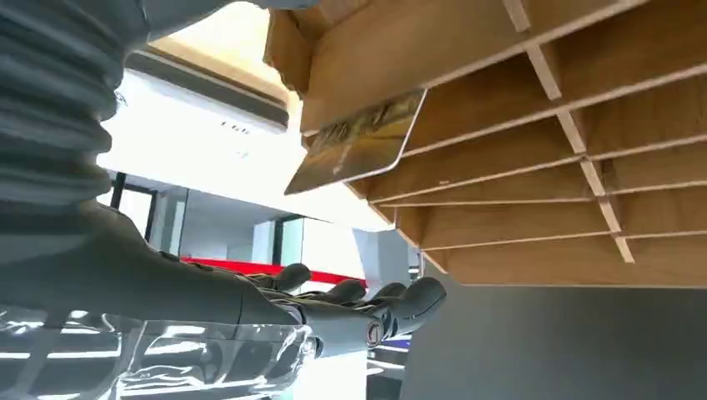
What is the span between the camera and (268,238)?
417.2 centimetres

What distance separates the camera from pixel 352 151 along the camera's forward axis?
0.418ft

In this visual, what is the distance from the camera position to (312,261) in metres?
3.666

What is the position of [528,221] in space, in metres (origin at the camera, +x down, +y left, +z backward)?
(0.009, -0.088, -0.181)

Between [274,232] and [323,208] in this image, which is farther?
[274,232]

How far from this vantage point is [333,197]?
0.555 meters

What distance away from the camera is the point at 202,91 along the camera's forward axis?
0.247m

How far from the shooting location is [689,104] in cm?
11.1

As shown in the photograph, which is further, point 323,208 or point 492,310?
point 323,208

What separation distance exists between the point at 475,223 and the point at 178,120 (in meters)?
0.219

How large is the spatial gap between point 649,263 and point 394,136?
143 millimetres

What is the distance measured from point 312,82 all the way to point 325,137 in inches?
1.35

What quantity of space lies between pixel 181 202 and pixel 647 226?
3.436 meters

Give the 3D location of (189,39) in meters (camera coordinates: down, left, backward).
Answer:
(-0.102, 0.102, -0.224)

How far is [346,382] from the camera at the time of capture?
146.18 inches

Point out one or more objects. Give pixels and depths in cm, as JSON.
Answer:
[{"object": "card", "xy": [359, 142], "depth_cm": 12.9}]

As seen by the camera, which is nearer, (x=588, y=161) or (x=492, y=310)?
(x=588, y=161)

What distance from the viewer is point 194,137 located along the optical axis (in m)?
0.293
